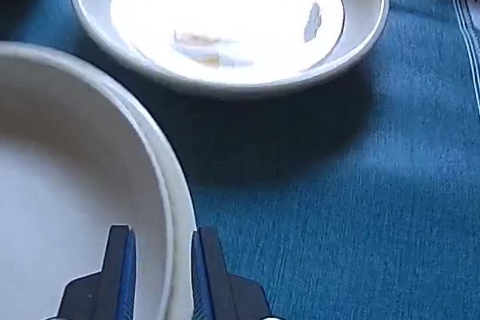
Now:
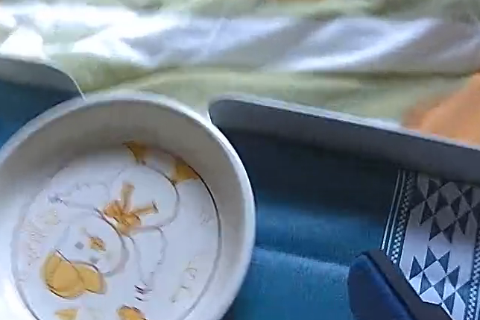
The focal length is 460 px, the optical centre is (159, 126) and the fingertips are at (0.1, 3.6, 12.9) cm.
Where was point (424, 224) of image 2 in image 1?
[478, 1]
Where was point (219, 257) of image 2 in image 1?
[345, 3]
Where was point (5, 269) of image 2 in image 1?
[118, 19]
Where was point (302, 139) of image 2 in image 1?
out of view
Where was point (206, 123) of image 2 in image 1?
out of view
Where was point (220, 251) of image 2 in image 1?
out of view
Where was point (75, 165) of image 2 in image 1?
out of view
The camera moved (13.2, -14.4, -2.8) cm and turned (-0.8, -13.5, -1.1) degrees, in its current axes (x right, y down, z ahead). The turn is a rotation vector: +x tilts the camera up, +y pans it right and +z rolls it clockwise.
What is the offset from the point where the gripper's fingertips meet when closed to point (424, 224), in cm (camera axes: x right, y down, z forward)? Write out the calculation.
Match in image 1: (478, 1)
Lens distortion: too large to triangulate
Depth ≈ 22.6 cm
Right of the camera ≈ 15.1 cm
Down from the camera ≈ 5.6 cm
From the fingertips = (right, down, depth) − fingertips = (15.1, 5.6, 22.6) − (0.1, 3.6, 12.9) = (15.0, 2.0, 9.7) cm
Is that point where the fingertips would close? no
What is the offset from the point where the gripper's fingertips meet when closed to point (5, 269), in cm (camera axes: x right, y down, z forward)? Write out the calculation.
Match in image 1: (118, 19)
Lens distortion: significant, but it mostly cancels in the depth
Without the rotation = (118, 19) rotated by (0.8, 13.5, 1.1) degrees = (229, 12)
Shift in y = 12 − 269 = -257 px
Pixels from centre = 12 − 126 = -114 px
Depth = (focal length × move down − pixels from centre × move ahead) ÷ shift = (460 × (-14.4) − (-114) × (-2.8)) ÷ (-257) = (-6624 − 319.2) ÷ (-257) = -6943.2 ÷ (-257) = 27.0 cm
Right of the camera ≈ -9.7 cm
Down from the camera ≈ 9.1 cm
From the fingertips = (right, down, depth) − fingertips = (-9.7, 9.1, 27.0) − (0.1, 3.6, 12.9) = (-9.8, 5.5, 14.1) cm
Is that point where the fingertips would close? no
